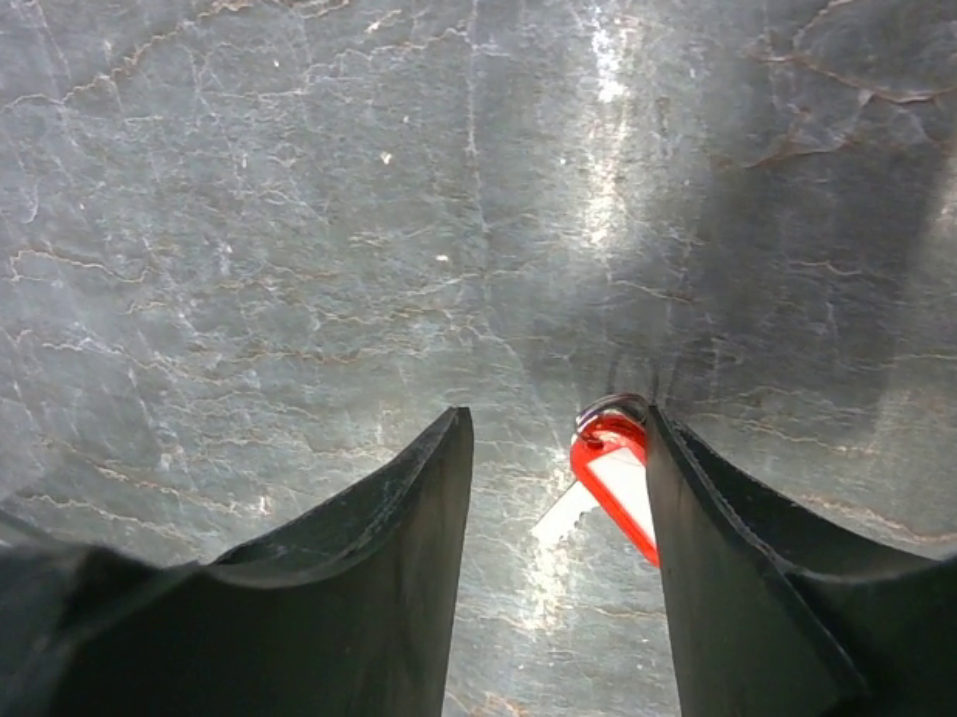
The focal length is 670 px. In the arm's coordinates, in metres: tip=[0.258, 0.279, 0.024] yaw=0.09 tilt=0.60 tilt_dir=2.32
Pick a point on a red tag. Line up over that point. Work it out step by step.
Red tag: at (609, 452)
Where the gripper would land: (580, 397)
Offset right in the picture ≈ 0.009 m
Offset up in the picture ≈ -0.010 m
Picture right, in the arm's axes = (cos(yaw), sin(yaw)) = (cos(0.09), sin(0.09)) = (0.996, 0.090)
Picture up, in the arm's axes = (-sin(yaw), cos(yaw)) = (-0.090, 0.996)
Move = offset right × picture right + offset up × picture up = 0.009 × (0.996, 0.090) + (-0.010) × (-0.090, 0.996) = (0.010, -0.009) m
Target = tip + move = (0.258, 0.279) + (0.010, -0.009) = (0.268, 0.270) m
Distance to move = √(0.010² + (-0.009)²) = 0.013 m
Lined up already (within 0.02 m)? 0.013 < 0.02, so yes
